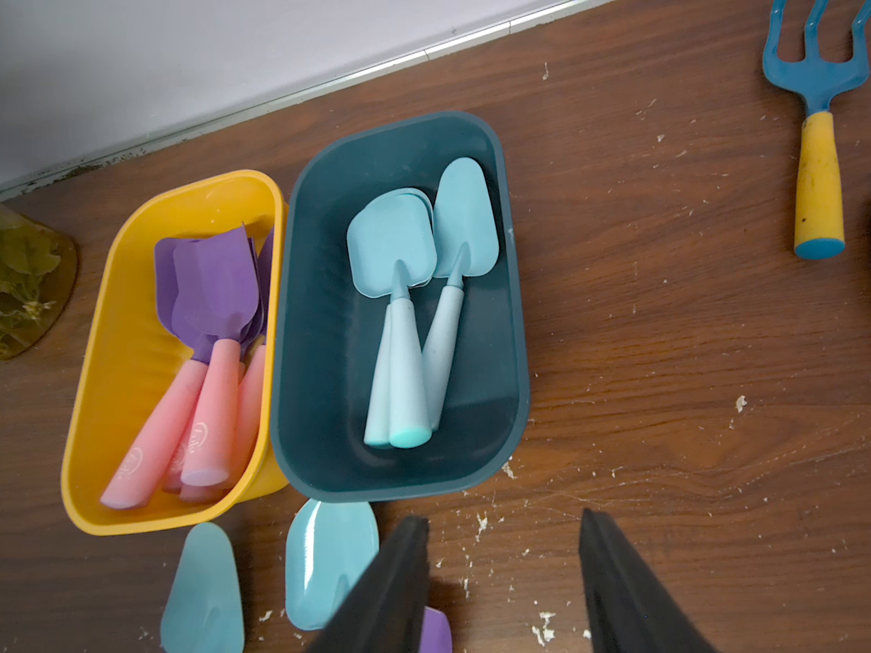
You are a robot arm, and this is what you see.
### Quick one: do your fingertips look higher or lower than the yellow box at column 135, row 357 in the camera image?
Lower.

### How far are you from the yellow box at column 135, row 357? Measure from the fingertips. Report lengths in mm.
379 mm.

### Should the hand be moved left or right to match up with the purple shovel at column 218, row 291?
Left.

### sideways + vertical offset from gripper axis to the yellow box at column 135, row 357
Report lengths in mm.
Left by 309 mm, down by 73 mm.

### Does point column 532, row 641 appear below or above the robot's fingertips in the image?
Below.

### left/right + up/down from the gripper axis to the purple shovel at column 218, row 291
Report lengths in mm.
Left by 245 mm, down by 30 mm.

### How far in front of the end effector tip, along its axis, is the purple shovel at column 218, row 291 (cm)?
23.9 cm.

